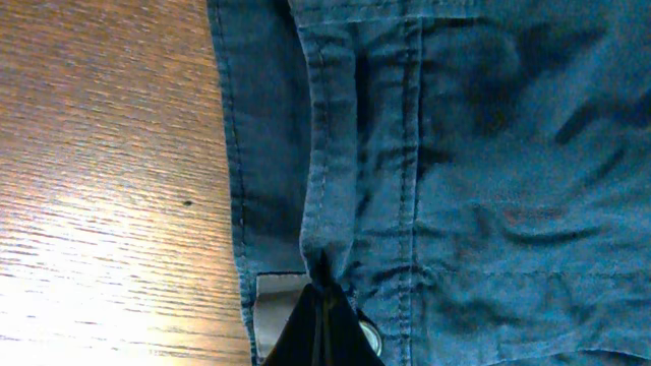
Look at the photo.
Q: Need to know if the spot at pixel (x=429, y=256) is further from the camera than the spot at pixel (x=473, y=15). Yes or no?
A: yes
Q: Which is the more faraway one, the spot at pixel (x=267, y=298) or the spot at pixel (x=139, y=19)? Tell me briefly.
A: The spot at pixel (x=267, y=298) is further.
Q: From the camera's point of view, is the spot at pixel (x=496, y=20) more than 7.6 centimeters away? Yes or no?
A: yes
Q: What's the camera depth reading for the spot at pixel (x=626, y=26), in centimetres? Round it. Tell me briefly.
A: It's about 10 centimeters away.
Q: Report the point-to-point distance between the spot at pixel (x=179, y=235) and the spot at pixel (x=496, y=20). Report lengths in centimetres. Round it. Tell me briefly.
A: 12 centimeters
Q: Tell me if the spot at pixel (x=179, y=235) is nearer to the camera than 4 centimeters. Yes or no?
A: no
